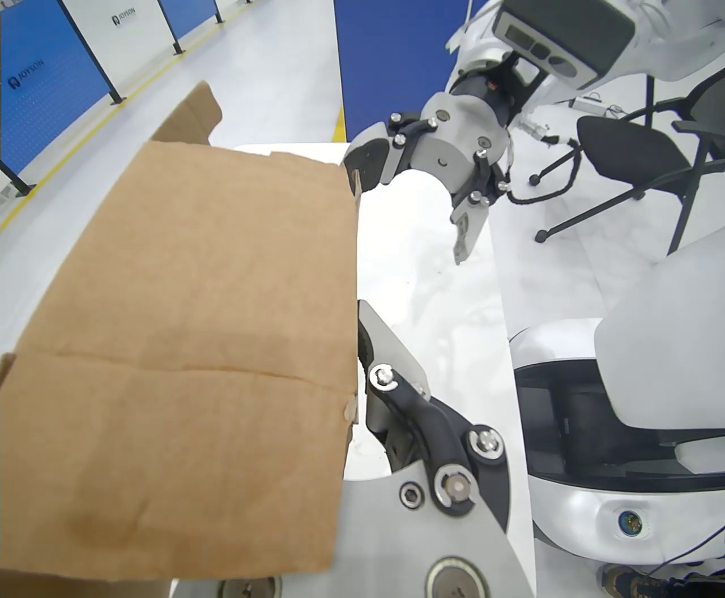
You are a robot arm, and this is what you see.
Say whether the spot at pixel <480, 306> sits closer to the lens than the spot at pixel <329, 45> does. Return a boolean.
True

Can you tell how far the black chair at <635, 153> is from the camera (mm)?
979 mm.

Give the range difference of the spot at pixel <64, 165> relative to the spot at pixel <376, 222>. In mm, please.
1583 mm.

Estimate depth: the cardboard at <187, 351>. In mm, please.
61 mm.

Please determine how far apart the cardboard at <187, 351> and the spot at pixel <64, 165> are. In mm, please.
3371 mm.

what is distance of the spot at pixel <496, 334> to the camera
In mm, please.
378 mm.

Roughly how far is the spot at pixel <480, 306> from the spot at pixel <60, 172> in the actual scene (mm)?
3286 mm.

